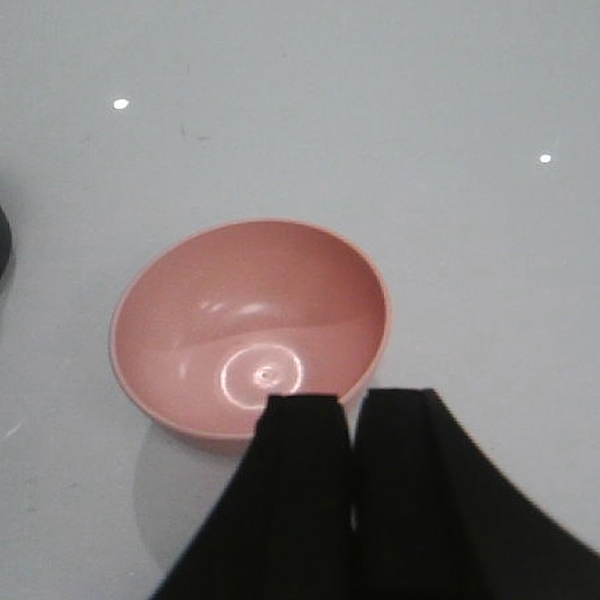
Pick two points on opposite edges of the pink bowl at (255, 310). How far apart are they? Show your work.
Actual size ≈ 13.1 cm
Opposite edges: (115, 374), (381, 278)
Apparent size = √((381 - 115)² + (374 - 278)²) = 283 px
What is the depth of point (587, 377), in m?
0.359
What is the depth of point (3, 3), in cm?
70.2
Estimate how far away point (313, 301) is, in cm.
36.7
